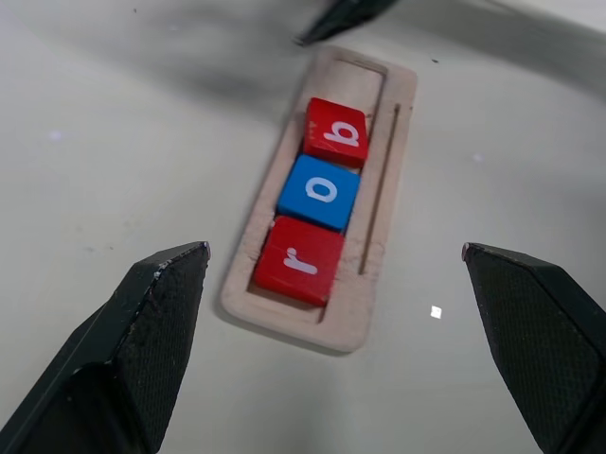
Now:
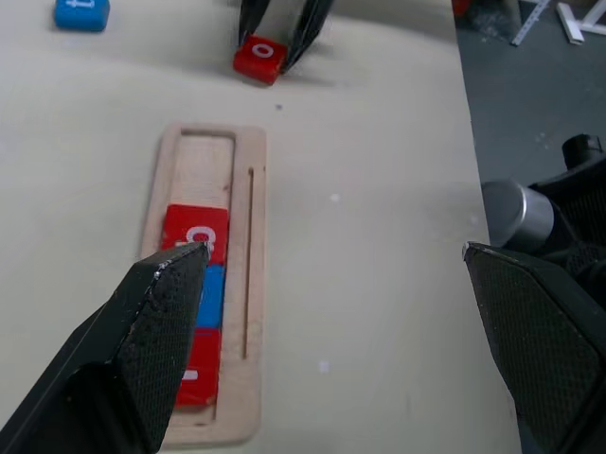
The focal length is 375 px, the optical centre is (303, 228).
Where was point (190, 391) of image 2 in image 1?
[307, 283]
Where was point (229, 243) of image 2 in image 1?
[365, 164]
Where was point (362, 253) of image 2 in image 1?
[496, 215]
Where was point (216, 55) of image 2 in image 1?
out of view
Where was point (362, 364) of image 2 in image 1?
[479, 321]
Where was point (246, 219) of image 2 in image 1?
[385, 149]
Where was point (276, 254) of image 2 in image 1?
[409, 190]
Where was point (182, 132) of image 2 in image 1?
[335, 58]
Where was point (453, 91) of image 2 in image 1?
out of view
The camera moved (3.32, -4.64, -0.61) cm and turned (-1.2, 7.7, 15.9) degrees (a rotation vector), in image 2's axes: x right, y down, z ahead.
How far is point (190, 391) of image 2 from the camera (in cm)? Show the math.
In image 1: (307, 283)
Lens distortion: small
With the camera's turn undone = (307, 283) rotated by (1.2, -7.7, -15.9) degrees = (271, 279)
Parallax in y = 279 - 391 = -112 px
Pixels from centre = 279 - 228 = 51 px
Depth = (focal length · move down - pixels from centre · move ahead) / parallax = (375 · (-4.64) - 51 · (-0.61)) / (-112) = (-1740 - (-31.11)) / (-112) = -1708.89 / (-112) = 15.3 cm
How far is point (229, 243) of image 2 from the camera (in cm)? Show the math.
In image 1: (365, 164)
Lens distortion: small
With the camera's turn undone = (365, 164) rotated by (1.2, -7.7, -15.9) degrees = (294, 149)
Parallax in y = 149 - 243 = -94 px
Pixels from centre = 149 - 228 = -79 px
Depth = (focal length · move down - pixels from centre · move ahead) / parallax = (375 · (-4.64) - (-79) · (-0.61)) / (-94) = (-1740 - 48.19) / (-94) = -1788.19 / (-94) = 19.0 cm
